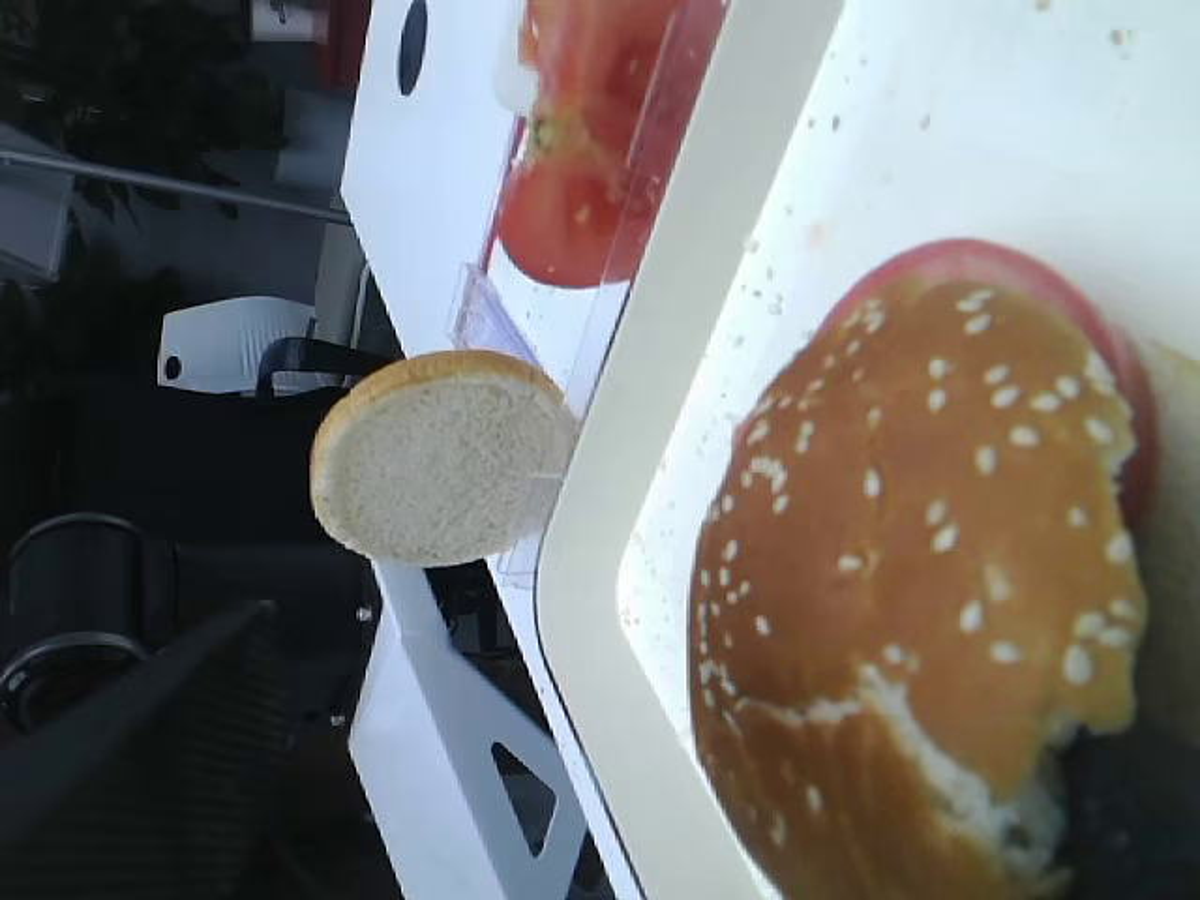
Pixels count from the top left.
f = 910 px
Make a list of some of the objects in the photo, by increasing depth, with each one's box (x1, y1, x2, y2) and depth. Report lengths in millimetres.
- tomato slice: [823, 238, 1157, 525]; 148 mm
- white tray: [538, 0, 1200, 898]; 158 mm
- tomato slice: [499, 0, 724, 287]; 238 mm

